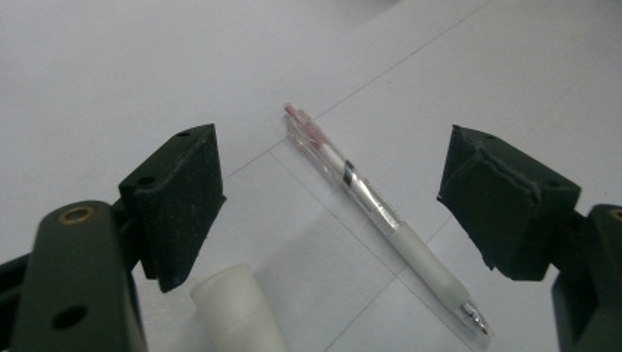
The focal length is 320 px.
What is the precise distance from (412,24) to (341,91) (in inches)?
3.78

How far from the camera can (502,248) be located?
0.080 metres

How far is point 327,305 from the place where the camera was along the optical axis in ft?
0.434

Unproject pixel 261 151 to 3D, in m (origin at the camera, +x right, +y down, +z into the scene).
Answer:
(-0.026, -0.013, 0.174)

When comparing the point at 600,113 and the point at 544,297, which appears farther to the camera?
the point at 600,113

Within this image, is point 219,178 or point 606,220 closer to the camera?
point 606,220

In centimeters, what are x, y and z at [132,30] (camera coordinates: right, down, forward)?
(-12.9, -10.6, 23.1)

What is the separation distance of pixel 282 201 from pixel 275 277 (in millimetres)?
37

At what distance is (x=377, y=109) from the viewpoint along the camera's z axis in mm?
193

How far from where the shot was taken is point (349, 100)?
0.645ft

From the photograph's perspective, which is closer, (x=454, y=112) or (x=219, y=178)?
(x=219, y=178)

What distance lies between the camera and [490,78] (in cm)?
21.2

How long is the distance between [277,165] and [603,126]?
0.197 meters

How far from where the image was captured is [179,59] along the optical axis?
0.701 feet

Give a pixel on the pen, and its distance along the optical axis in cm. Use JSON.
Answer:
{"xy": [382, 214], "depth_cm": 15.2}

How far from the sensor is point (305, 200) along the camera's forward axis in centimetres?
15.9

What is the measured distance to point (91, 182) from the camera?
16.0cm

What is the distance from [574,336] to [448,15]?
252 millimetres
